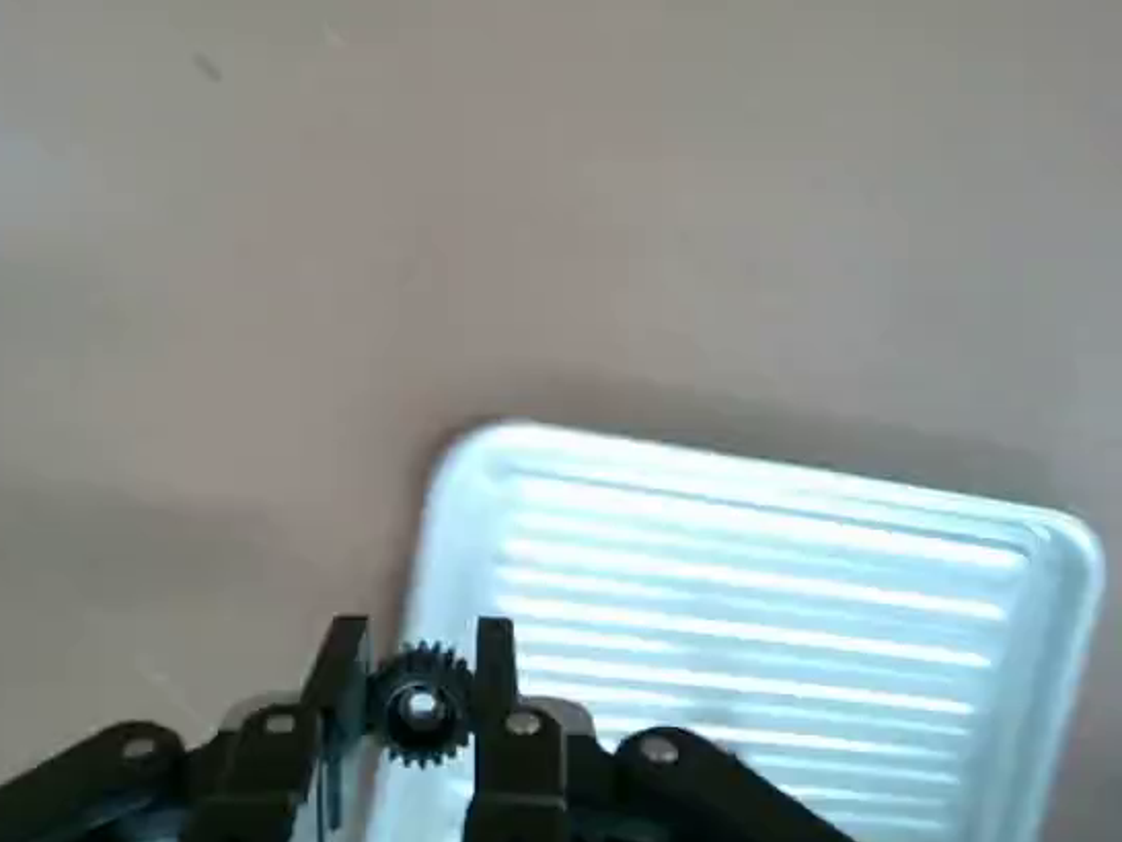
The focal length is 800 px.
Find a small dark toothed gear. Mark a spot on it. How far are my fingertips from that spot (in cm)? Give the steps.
Where the fingertips would meet: at (425, 660), depth ≈ 15.6 cm
Small dark toothed gear: at (420, 689), depth ≈ 15.3 cm
Ahead = object depth - fingertip depth = 15.3 - 15.6 = -0.3 cm
Right of the fingertips ≈ -0.1 cm
Down from the fingertips ≈ 0.5 cm
Distance = sqrt(ahead^2 + right^2 + down^2) = sqrt((-0.3)^2 + (-0.1)^2 + 0.5^2) = 0.6 cm
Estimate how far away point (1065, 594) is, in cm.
30.4
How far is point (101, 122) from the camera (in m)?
0.24
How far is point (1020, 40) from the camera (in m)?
0.28
